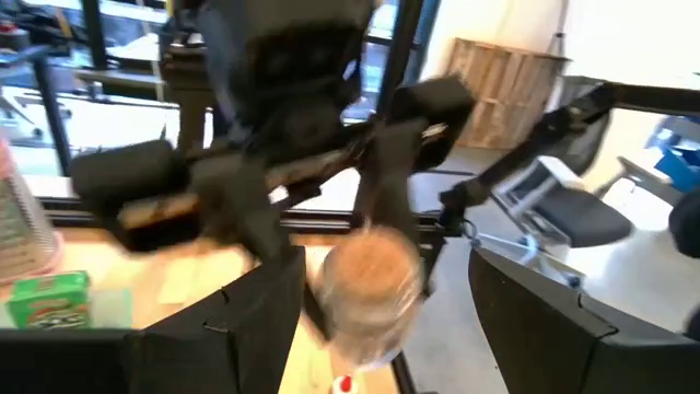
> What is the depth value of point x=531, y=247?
Point x=531, y=247 sits about 215.4 cm away.
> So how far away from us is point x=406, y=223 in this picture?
Estimated at 16.0 cm.
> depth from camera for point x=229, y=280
64.8 cm or so.
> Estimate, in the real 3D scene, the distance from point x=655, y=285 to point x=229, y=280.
283.1 cm
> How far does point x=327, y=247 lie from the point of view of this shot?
Looks like 77.6 cm.
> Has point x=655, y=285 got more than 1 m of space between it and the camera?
Yes
